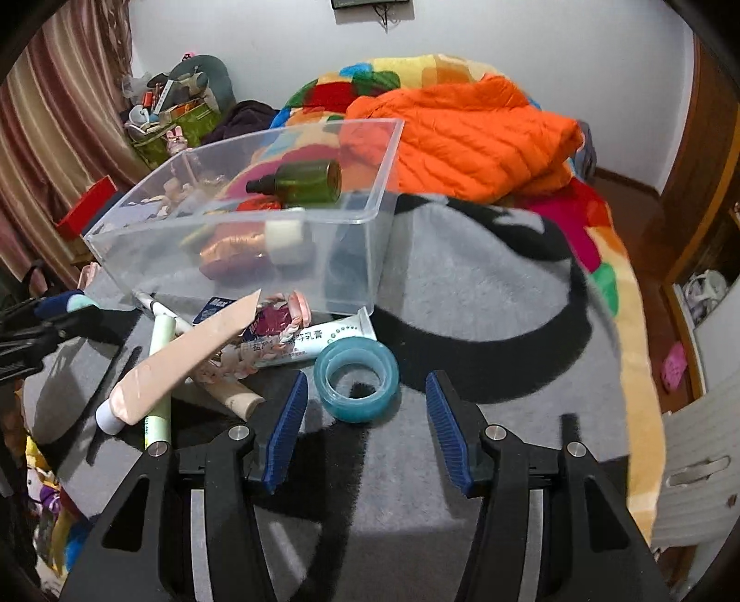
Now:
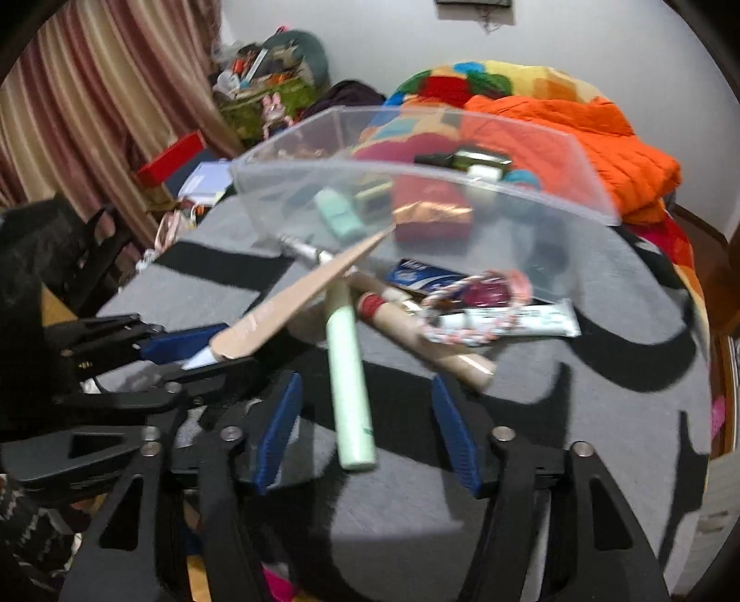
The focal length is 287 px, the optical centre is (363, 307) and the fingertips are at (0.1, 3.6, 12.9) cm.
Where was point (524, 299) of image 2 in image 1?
[300, 322]
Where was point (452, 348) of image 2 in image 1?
[223, 387]
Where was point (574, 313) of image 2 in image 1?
[371, 323]
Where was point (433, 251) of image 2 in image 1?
[241, 283]
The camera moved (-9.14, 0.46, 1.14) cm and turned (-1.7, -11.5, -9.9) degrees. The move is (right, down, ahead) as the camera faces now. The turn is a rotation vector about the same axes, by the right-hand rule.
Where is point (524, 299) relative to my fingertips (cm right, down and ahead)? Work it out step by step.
Match in image 1: (300, 322)
Lens distortion: too large to triangulate
Depth ≈ 14.0 cm
Right of the camera ≈ 8.9 cm
Down from the camera ≈ -0.4 cm
Offset = (right, down, depth) - fingertips = (8.9, -0.4, 14.0) - (0.1, 3.6, 12.9) = (8.8, -4.0, 1.1) cm
Is that point where the fingertips would close? no
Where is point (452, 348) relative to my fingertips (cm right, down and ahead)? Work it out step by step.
Match in image 1: (223, 387)
Lens distortion: too large to triangulate
Depth ≈ 12.8 cm
Right of the camera = (x - centre x) · depth / focal length = (452 - 363) · 12.8 / 287 = 4.0 cm
Down from the camera = (y - centre y) · depth / focal length = (348 - 307) · 12.8 / 287 = 1.8 cm
Offset = (right, down, depth) - fingertips = (4.0, 1.8, 12.8) - (0.1, 3.6, 12.9) = (3.9, -1.8, -0.1) cm
Is that point where the fingertips would close? maybe
